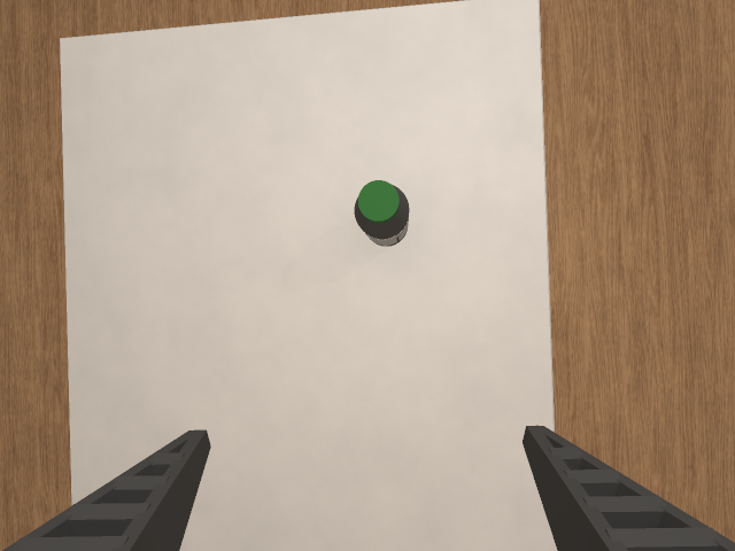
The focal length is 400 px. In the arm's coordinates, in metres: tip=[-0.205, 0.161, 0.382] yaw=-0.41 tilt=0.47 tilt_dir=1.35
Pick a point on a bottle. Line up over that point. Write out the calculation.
Bottle: pixel (380, 210)
Where the gripper would land: (394, 315)
Gap right in the image: about -0.006 m
Gap up in the image: about 0.090 m
Image right, in the arm's axes = (cos(yaw), sin(yaw)) = (cos(-0.41), sin(-0.41)) = (0.917, -0.399)
Image up, in the arm's axes = (-sin(yaw), cos(yaw)) = (0.399, 0.917)
Move = gap right * image right + gap up * image up = -0.006 * (0.917, -0.399) + 0.090 * (0.399, 0.917) = (0.030, 0.085) m
Goal = tip + move = (-0.205, 0.161) + (0.030, 0.085) = (-0.175, 0.246) m
Length of the move = sqrt(0.030^2 + 0.085^2) = 0.090 m
Already lined up (within 0.02 m)? 0.090 >= 0.02, so no
